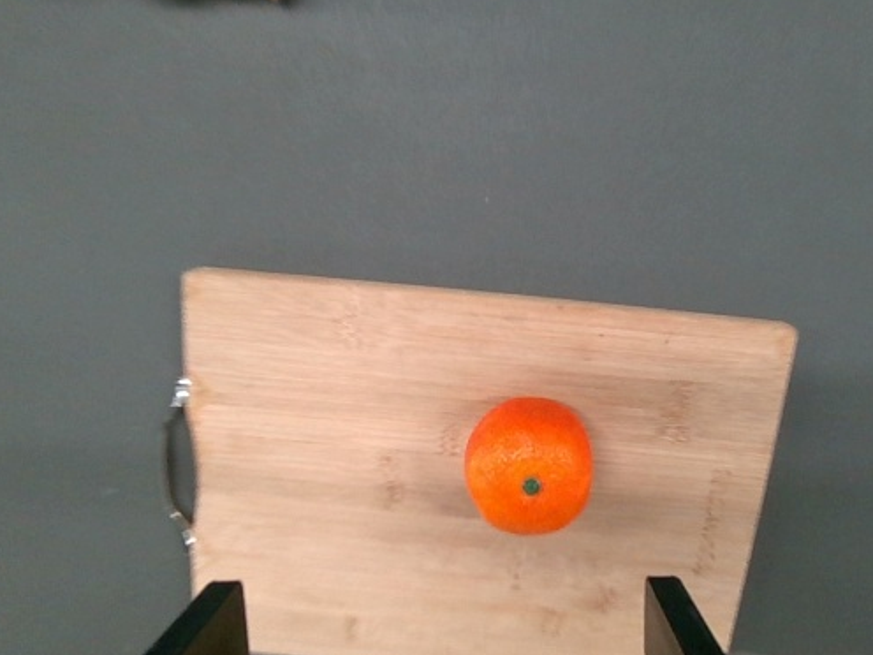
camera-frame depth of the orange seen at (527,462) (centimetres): 32
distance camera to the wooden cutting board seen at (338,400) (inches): 15
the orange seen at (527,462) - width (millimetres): 62
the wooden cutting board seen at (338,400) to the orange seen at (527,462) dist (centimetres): 12
